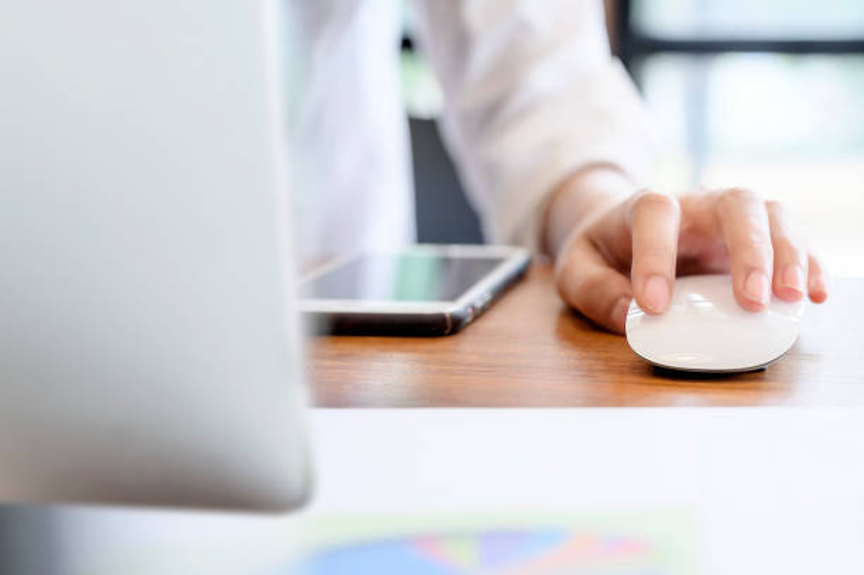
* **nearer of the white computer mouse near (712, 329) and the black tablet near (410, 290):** The white computer mouse.
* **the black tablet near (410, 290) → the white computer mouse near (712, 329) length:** 6.4 in.
